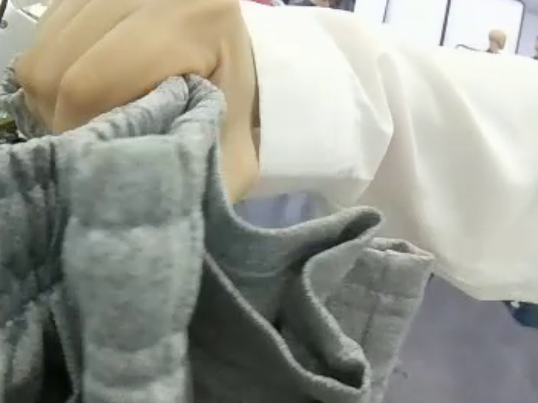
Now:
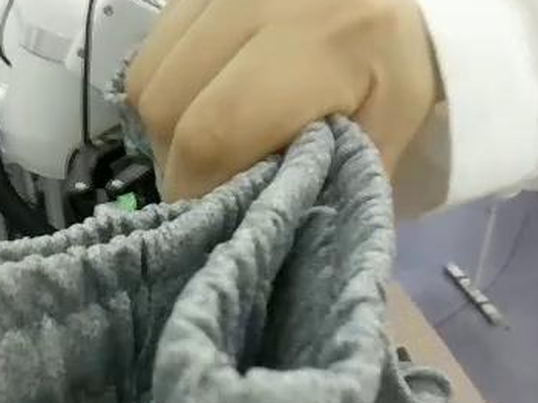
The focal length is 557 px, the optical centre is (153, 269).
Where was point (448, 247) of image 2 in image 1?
hidden
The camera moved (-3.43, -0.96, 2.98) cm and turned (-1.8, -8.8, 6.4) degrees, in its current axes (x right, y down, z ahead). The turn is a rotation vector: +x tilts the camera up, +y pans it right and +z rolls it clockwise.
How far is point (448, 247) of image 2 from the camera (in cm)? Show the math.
Same point in image 1: hidden, so can't triangulate
Depth ≈ 269.4 cm
